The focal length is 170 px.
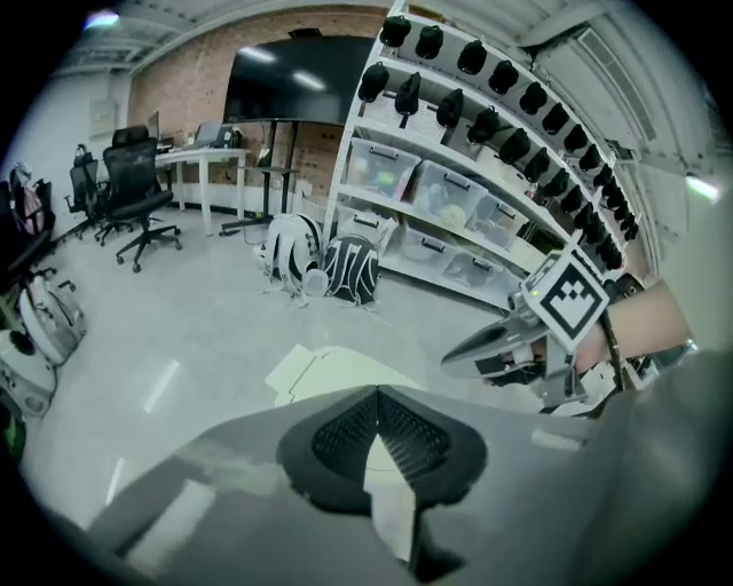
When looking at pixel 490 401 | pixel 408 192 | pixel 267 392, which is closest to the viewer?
pixel 267 392

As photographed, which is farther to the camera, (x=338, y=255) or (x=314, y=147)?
(x=314, y=147)

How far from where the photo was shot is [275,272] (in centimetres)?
101.5

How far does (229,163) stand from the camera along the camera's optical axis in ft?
4.190

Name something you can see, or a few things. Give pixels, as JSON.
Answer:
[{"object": "lid", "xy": [333, 370]}]

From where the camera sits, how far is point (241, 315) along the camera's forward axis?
77.3 cm

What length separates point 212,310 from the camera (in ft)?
2.381

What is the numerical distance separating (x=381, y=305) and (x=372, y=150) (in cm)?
95.6

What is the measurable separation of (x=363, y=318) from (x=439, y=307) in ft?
2.203

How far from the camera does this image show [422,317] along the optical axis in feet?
3.843

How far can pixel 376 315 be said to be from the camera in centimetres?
106.5

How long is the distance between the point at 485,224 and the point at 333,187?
1.061 meters

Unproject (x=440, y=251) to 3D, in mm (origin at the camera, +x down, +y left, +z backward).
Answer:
(-312, -481, -1119)

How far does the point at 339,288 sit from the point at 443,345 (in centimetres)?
73.8

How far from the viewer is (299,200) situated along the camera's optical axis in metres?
1.591

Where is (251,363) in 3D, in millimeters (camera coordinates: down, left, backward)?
(284, 502, -621)

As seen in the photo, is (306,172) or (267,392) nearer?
(267,392)

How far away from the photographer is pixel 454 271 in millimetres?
1311
